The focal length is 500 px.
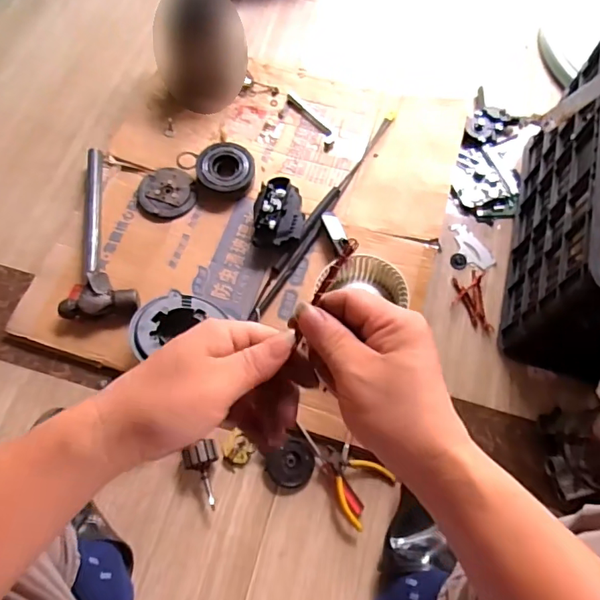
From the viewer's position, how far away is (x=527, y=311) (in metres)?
0.76

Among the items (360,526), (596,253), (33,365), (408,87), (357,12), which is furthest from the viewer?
(357,12)

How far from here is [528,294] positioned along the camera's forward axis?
2.560 feet

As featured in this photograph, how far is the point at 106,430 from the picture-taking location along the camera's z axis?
27.2 centimetres

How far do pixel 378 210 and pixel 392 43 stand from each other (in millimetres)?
463

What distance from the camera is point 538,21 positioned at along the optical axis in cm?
114.2

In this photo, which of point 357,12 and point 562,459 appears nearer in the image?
point 562,459

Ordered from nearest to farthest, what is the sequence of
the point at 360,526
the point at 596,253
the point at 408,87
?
the point at 596,253 < the point at 360,526 < the point at 408,87

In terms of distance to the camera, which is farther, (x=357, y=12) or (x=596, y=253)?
(x=357, y=12)

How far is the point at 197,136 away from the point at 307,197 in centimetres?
25.9

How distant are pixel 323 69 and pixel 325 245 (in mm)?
438

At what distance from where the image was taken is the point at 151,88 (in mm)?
1021

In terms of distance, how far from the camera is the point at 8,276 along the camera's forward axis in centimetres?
87.3

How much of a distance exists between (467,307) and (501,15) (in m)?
0.77

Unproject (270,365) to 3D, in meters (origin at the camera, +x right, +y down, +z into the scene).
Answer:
(-0.018, 0.039, 0.301)

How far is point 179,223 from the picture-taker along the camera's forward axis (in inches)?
35.30

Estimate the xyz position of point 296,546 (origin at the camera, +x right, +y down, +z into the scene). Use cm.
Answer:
(-0.4, 35.1, 71.2)

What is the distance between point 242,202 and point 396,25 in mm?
604

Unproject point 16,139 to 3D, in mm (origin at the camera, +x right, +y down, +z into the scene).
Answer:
(-551, -312, 971)

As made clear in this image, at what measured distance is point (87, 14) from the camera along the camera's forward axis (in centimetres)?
113.3

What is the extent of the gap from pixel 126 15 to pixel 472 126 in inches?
31.63

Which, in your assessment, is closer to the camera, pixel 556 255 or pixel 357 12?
pixel 556 255

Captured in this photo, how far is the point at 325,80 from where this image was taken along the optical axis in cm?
104.5
